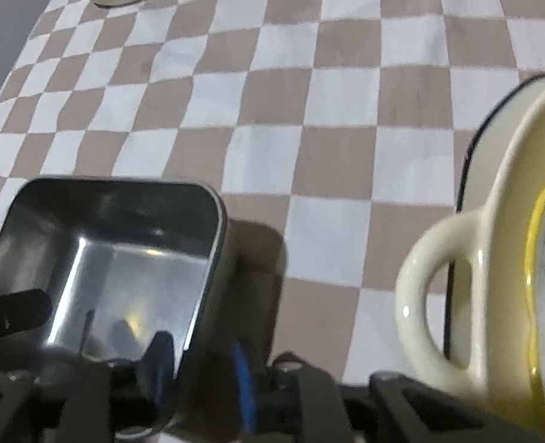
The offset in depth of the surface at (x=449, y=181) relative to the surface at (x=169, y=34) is -10.6 cm.
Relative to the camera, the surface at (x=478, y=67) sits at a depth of 21.1 cm.
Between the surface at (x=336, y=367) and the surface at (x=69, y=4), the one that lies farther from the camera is the surface at (x=69, y=4).
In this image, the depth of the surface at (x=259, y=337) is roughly 19.3 cm.
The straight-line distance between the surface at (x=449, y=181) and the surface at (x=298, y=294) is 8.7 cm.
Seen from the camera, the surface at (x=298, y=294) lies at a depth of 19.6 cm.
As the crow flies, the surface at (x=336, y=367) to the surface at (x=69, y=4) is 42.2 cm.
